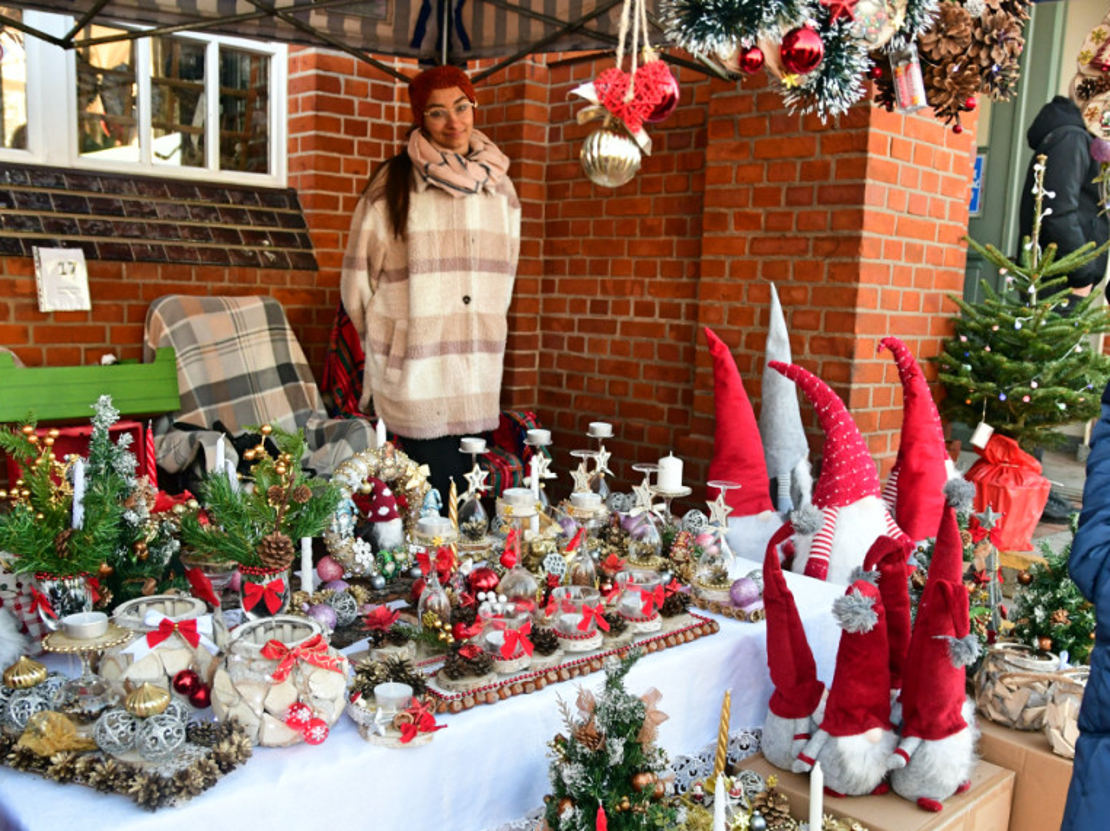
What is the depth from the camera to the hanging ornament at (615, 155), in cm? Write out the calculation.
Edges: (610, 123), (610, 188)
Real size parallel to the image plane ≈ 17.2 cm
Size in the image = 188 − 123 = 65 px
Focal length ≈ 1000 px
Distance from the camera = focal length × real size / size in the image = 1000 × 17.2 / 65 = 264.6 cm
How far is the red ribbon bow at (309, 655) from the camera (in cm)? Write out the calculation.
Edges: (273, 671), (343, 661)
Real size parallel to the image plane ≈ 11.9 cm
Size in the image = √((343 − 273)² + (671 − 661)²) = 71 px
Distance from the camera = focal length × real size / size in the image = 1000 × 11.9 / 71 = 167.6 cm
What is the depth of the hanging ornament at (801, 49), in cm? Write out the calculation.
Edges: (805, 23), (805, 75)
Real size parallel to the image plane ≈ 11.6 cm
Size in the image = 75 − 23 = 52 px
Distance from the camera = focal length × real size / size in the image = 1000 × 11.6 / 52 = 223.1 cm
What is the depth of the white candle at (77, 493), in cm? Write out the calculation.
Edges: (79, 456), (78, 530)
Real size parallel to the image plane ≈ 14.0 cm
Size in the image = √((79 − 78)² + (530 − 456)²) = 74 px
Distance from the camera = focal length × real size / size in the image = 1000 × 14.0 / 74 = 189.2 cm
